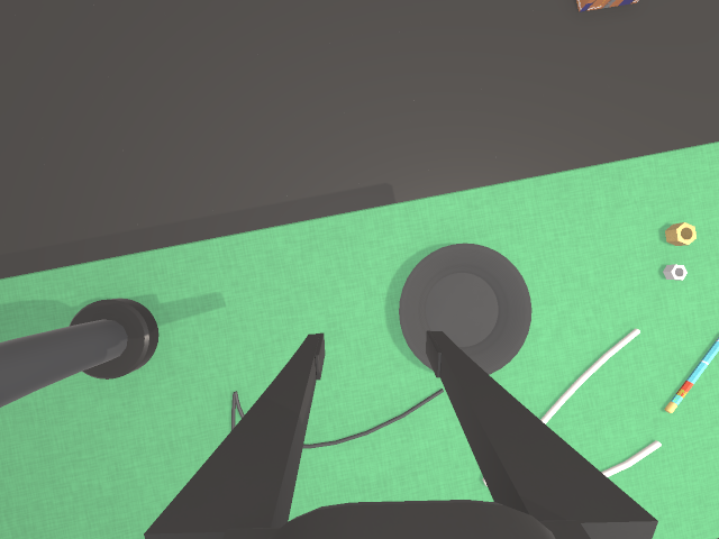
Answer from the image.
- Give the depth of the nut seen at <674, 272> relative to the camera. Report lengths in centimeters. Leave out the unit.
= 37.2
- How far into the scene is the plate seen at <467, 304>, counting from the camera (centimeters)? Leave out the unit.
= 36.3
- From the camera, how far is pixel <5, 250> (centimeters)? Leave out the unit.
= 97.5
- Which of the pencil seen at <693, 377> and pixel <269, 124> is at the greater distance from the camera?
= pixel <269, 124>
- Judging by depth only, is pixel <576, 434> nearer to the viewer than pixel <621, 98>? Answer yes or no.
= yes
